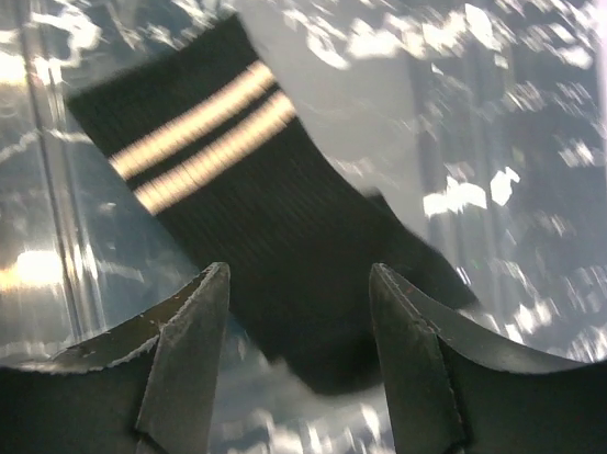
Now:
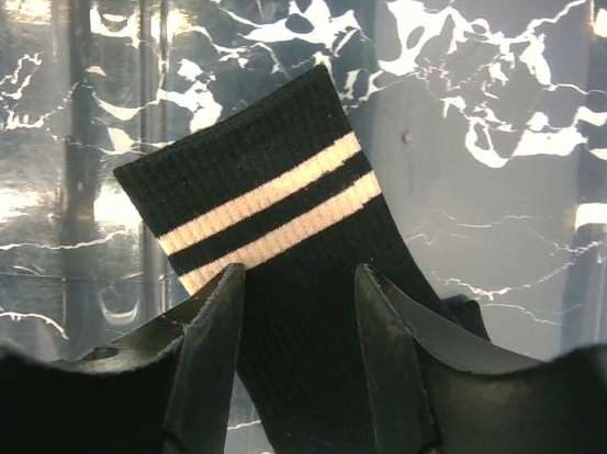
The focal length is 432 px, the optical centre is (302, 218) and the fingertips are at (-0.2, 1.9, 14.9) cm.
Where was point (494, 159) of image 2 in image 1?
[335, 58]
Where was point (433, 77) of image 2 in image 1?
out of view
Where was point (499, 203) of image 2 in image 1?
[346, 92]
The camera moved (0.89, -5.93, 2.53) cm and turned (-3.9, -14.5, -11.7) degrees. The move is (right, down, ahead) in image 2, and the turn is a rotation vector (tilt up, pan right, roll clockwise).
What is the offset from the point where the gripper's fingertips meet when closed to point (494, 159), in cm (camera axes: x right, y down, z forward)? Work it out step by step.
In image 1: (335, 58)
Lens distortion: small
Without the rotation = (335, 58) rotated by (3.9, 14.5, 11.7) degrees = (491, 35)
Shift in y = 35 − 159 = -124 px
Pixels from centre = 35 − 218 = -183 px
Depth = (focal length × move down − pixels from centre × move ahead) ÷ shift = (432 × (-5.93) − (-183) × 2.53) ÷ (-124) = (-2561.76 − (-462.99)) ÷ (-124) = -2098.77 ÷ (-124) = 16.9 cm
Right of the camera = (x − centre x) × depth ÷ focal length = (494 − 302) × 16.9 ÷ 432 = 7.5 cm
Down from the camera = (y − centre y) × depth ÷ focal length = (159 − 218) × 16.9 ÷ 432 = -2.3 cm
From the fingertips = (right, down, depth) − fingertips = (7.5, -2.3, 16.9) − (-0.2, 1.9, 14.9) = (7.7, -4.2, 2.0) cm
If I closed now, would that point be between the fingertips? no
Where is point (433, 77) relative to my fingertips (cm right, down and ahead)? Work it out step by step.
In image 1: out of view, so can't triangulate
Depth by eye ≈ 16.0 cm
Right of the camera = (x − centre x) × depth ÷ focal length = (433 − 302) × 16.0 ÷ 432 = 4.9 cm
Down from the camera = (y − centre y) × depth ÷ focal length = (77 − 218) × 16.0 ÷ 432 = -5.2 cm
From the fingertips = (right, down, depth) − fingertips = (4.9, -5.2, 16.0) − (-0.2, 1.9, 14.9) = (5.1, -7.1, 1.1) cm
If I closed now, would that point be between the fingertips? no
